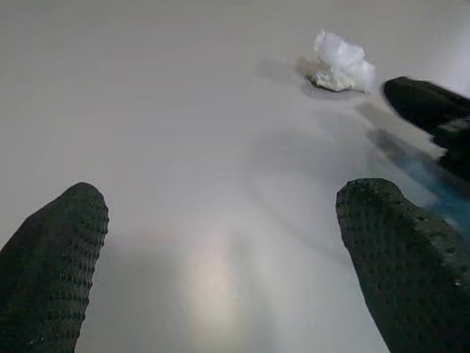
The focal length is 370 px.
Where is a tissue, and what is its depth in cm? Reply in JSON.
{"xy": [340, 63], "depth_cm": 34.2}
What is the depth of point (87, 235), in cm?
8.5
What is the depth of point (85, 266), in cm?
8.3
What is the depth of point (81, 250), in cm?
8.0
